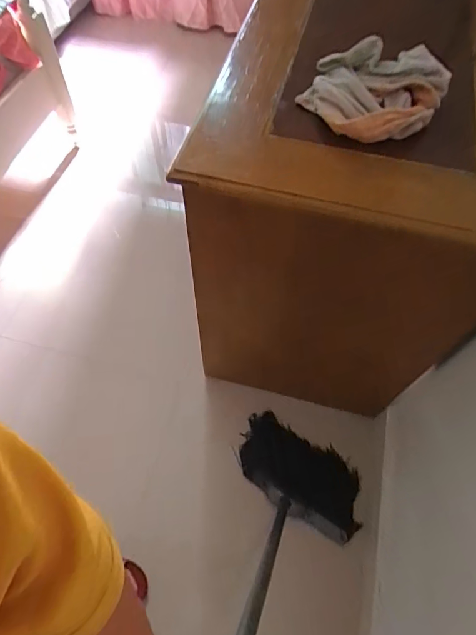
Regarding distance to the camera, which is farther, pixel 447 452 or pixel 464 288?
pixel 447 452

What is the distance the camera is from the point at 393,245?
803 mm

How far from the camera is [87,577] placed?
25.3cm

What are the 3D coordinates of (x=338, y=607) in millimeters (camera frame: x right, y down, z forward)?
(242, 698, 989)

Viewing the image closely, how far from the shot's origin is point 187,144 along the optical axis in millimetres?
580

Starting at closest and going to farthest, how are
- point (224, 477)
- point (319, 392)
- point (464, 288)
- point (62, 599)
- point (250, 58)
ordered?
point (62, 599)
point (250, 58)
point (464, 288)
point (319, 392)
point (224, 477)

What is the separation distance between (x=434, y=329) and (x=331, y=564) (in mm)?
635

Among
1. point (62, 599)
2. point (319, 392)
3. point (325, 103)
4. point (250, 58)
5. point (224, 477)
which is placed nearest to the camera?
point (62, 599)

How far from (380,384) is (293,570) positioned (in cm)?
52.6

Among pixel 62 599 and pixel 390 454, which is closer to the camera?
pixel 62 599

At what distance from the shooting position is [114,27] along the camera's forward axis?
6.418 feet

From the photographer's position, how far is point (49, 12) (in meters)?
1.724

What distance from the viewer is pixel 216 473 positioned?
1.446 metres

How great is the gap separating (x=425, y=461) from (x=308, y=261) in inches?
23.44

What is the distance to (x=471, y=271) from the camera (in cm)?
85.6

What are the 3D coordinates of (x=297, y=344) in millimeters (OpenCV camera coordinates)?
(143, 66, 996)

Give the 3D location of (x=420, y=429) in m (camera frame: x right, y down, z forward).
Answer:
(0.456, 0.278, 1.024)

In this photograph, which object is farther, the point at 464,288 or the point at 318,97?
the point at 464,288

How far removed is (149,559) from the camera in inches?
54.01

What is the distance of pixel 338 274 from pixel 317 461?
0.556 meters

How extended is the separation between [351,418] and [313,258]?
557 mm

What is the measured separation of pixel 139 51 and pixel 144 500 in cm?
195.3

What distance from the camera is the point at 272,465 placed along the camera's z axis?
3.692 feet
